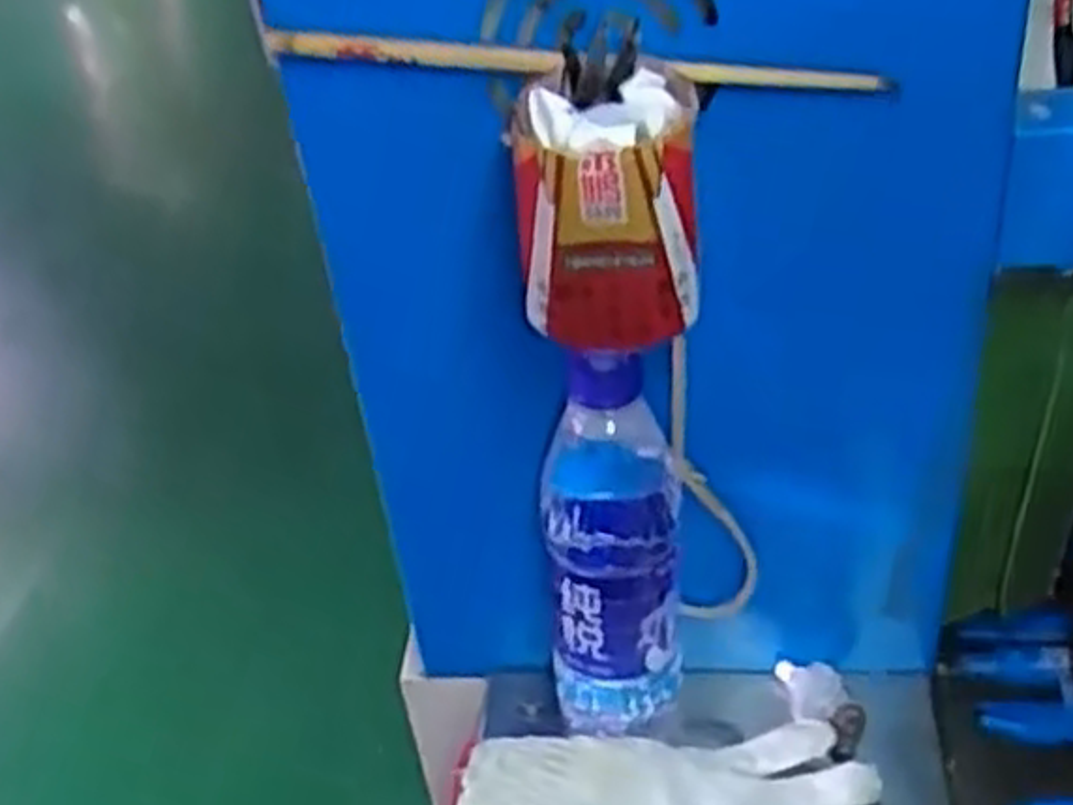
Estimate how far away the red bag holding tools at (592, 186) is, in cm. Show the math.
Edges: (607, 54), (613, 356)
True size ≈ 11.2 cm
Size in pixels = √((613 − 607)² + (356 − 54)²) = 302 px
Focal length ≈ 1290 px
Distance from the camera = focal length × true size / size in pixels = 1290 × 11.2 / 302 = 47.8 cm
